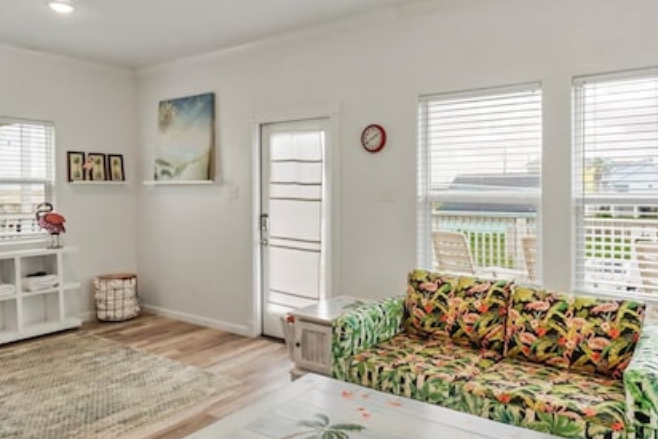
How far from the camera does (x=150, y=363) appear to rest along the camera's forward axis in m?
4.02

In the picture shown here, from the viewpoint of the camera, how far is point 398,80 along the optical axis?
356cm

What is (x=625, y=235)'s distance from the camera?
2702mm

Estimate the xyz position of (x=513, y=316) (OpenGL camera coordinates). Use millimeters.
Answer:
(1035, -544, -2675)

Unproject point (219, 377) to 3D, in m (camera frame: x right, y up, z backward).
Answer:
(-0.78, -1.15, -3.68)

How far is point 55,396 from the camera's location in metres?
3.42

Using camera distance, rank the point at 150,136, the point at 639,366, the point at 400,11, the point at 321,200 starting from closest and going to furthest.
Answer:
the point at 639,366 < the point at 400,11 < the point at 321,200 < the point at 150,136

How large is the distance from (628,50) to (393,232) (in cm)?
189

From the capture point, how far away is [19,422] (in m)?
3.07

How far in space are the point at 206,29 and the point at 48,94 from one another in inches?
77.2

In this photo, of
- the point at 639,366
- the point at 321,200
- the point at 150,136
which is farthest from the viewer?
the point at 150,136

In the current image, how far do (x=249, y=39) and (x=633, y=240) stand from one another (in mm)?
3430

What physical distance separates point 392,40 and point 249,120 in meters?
1.61

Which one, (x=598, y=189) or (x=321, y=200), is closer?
(x=598, y=189)

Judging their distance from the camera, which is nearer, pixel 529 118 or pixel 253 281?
pixel 529 118

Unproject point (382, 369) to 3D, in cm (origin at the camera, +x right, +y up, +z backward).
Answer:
(29, -78, -256)

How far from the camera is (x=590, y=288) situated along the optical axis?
283 cm

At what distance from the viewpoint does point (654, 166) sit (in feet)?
8.49

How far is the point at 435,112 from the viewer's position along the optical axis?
343cm

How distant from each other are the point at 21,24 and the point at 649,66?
14.8ft

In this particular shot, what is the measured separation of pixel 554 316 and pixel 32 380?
3554mm

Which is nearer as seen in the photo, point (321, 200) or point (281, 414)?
point (281, 414)

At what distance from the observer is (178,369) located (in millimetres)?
3857
